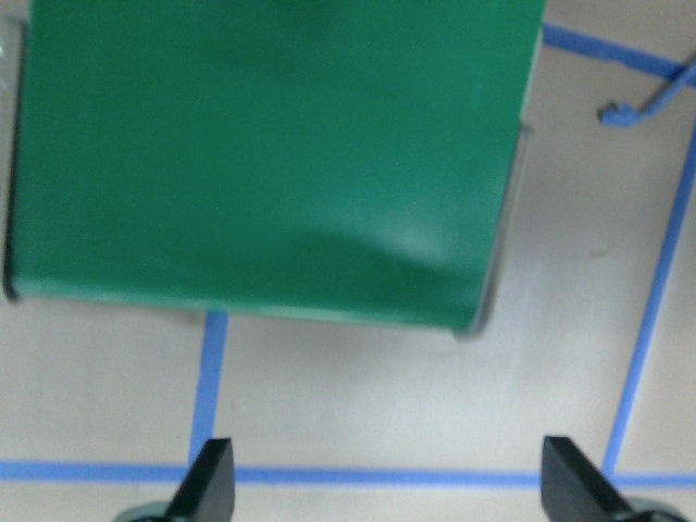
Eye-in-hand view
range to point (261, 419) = 25 centimeters
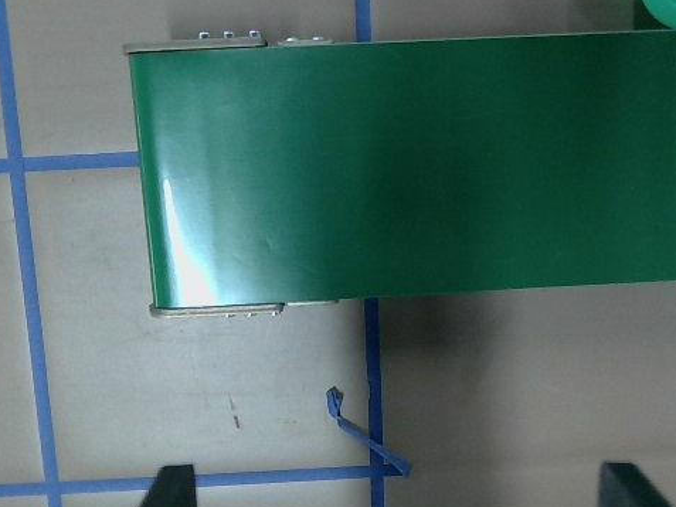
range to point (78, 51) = 44 centimeters
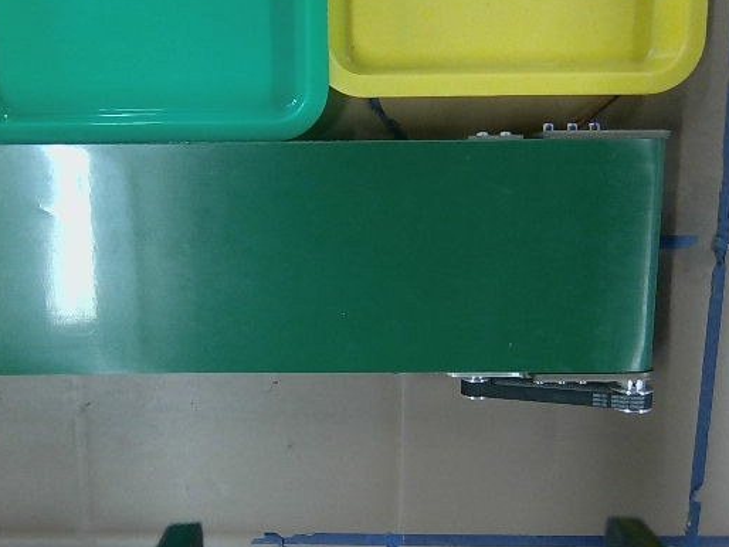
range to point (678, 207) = 49 centimeters
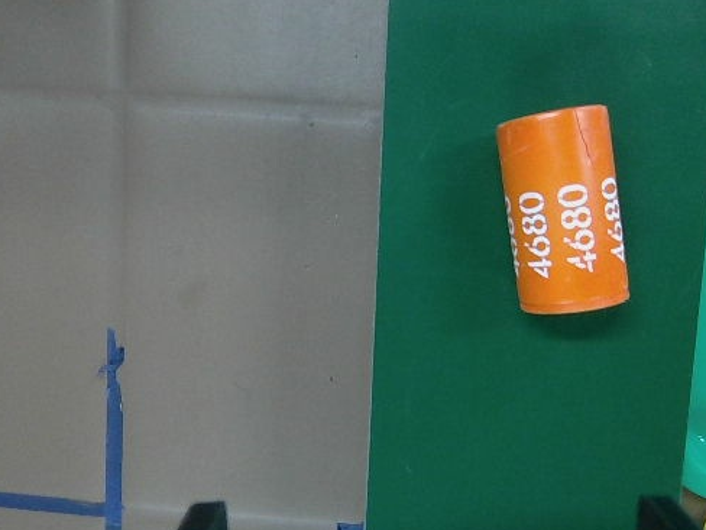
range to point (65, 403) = 41 centimeters
